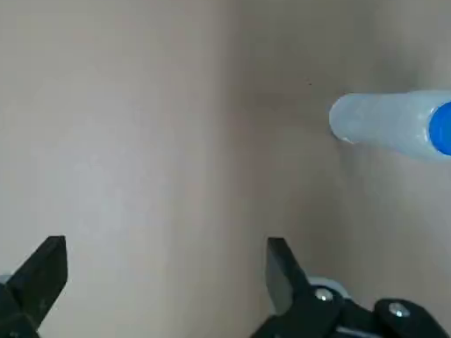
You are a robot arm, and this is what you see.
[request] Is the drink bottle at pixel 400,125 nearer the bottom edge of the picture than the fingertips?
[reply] no
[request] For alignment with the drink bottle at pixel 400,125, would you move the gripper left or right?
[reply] right
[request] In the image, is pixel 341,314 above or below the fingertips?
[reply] below
